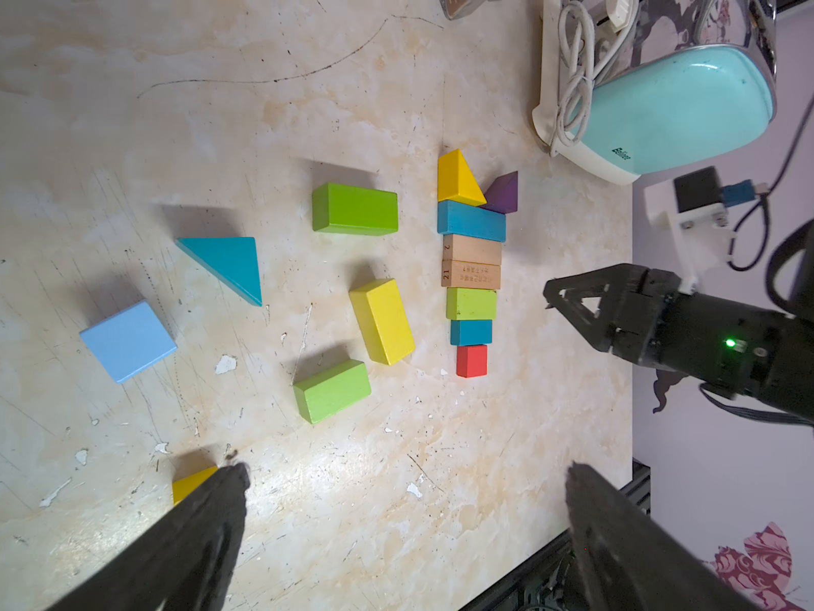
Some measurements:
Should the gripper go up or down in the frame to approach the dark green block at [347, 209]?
Up.
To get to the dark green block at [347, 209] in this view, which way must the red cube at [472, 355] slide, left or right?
Left.
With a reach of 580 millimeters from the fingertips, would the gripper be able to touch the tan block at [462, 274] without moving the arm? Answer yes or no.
Yes.
